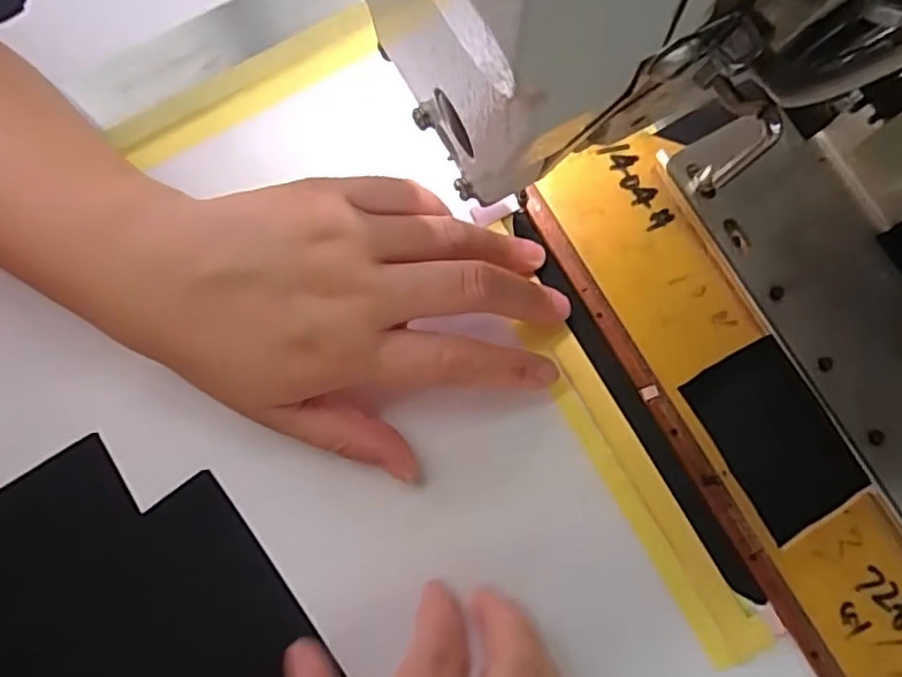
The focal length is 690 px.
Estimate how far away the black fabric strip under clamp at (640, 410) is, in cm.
26.4
